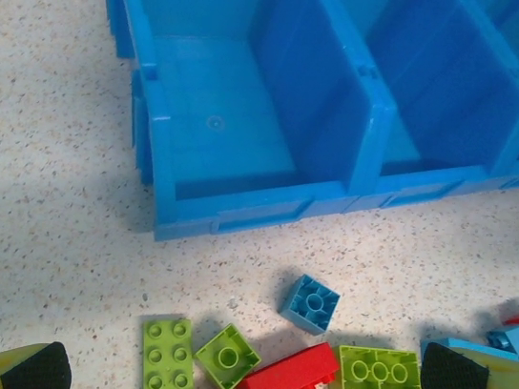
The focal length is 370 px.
My fingers vs the studs-up lime brick at (167, 338): how far apart, left to right (centimetres)? Answer: 5.2 cm left
Does reaching the green brick at (370, 371) mean moving the hand left or right? Answer: Right
To grab the light blue brick at (309, 307), do I steer left or right? Answer: Right
How far ahead, along the approach direction, is the green brick at (370, 371) from the gripper fingers (centimetres)? Answer: Roughly 12.1 cm
